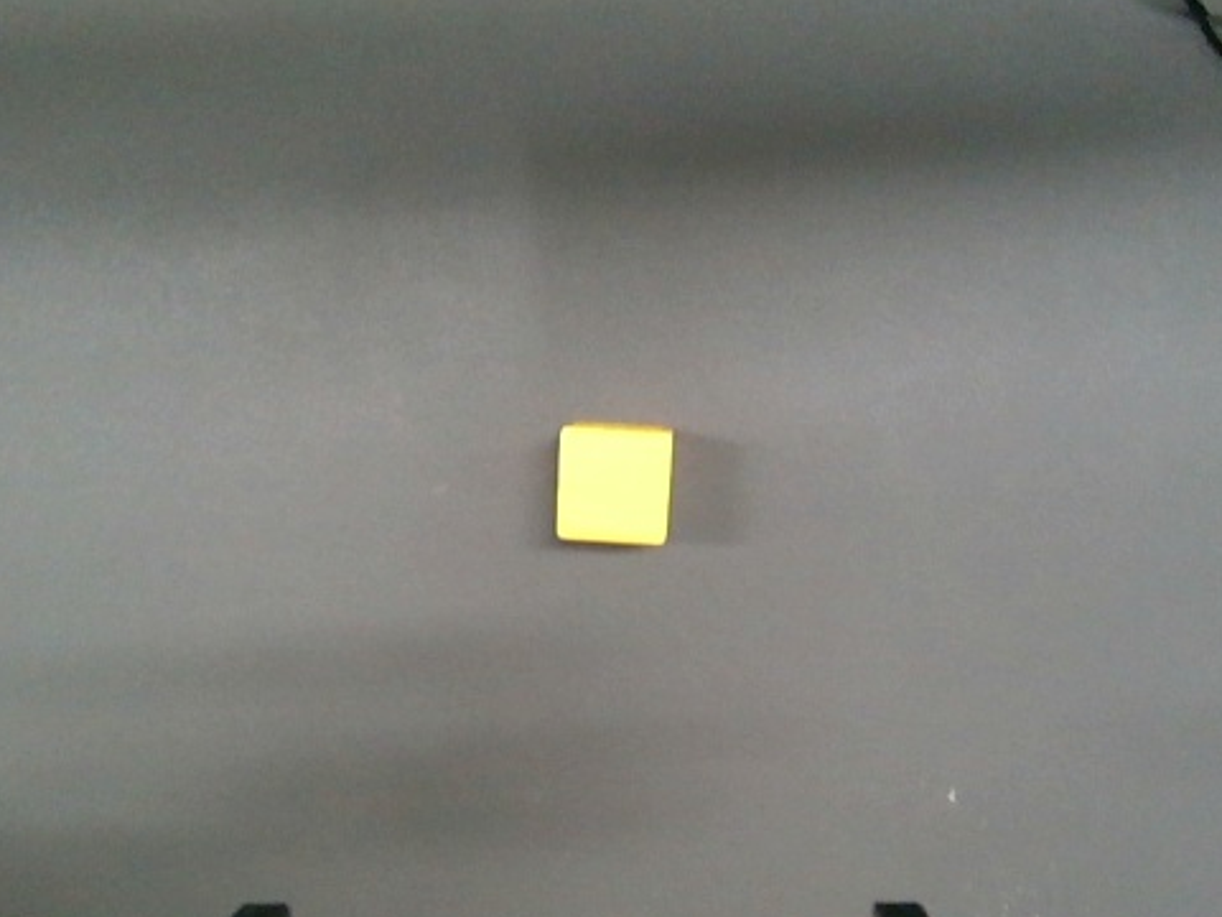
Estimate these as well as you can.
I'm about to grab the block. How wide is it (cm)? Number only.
5
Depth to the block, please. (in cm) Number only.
44
